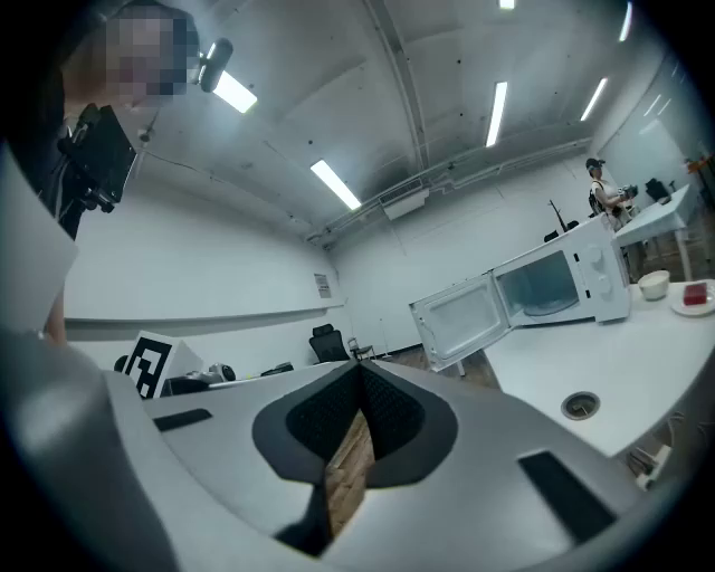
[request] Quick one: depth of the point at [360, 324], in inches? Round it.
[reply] 148 in
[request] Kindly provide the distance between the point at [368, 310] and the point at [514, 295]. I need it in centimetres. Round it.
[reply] 324 cm
